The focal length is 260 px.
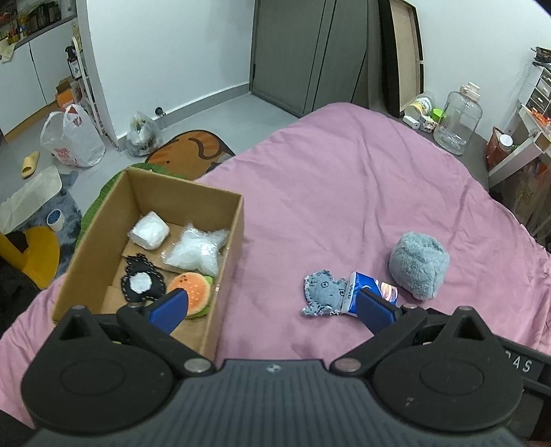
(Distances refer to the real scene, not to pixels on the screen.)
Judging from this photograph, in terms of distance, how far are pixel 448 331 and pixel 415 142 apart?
22.77 inches

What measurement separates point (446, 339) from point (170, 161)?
1.203 m

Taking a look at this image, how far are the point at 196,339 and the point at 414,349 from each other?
258mm

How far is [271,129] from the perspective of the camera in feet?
4.284

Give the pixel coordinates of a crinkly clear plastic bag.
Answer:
(195, 249)

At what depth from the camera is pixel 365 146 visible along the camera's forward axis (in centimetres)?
47.9

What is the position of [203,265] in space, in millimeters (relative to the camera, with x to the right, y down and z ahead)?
(-80, 43, 287)

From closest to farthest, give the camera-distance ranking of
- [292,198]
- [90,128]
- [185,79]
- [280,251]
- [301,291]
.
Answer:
[301,291] < [280,251] < [292,198] < [90,128] < [185,79]

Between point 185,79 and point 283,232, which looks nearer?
point 283,232

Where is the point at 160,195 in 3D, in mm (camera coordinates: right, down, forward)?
(-140, -42, 297)

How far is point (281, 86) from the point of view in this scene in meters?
1.352

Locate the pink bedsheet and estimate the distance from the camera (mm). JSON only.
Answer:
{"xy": [344, 179], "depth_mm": 430}

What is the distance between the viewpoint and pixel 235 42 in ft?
3.836

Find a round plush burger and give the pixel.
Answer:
(193, 296)

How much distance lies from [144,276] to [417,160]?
55.2 centimetres

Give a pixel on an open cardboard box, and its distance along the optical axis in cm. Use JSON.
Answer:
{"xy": [230, 242], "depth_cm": 24.6}

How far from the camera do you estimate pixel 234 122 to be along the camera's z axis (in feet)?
4.309

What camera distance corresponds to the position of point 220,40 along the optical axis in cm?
110.0

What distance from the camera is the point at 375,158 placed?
46.3cm

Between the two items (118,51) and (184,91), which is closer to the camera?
(118,51)

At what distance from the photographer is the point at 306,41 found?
3.426 ft
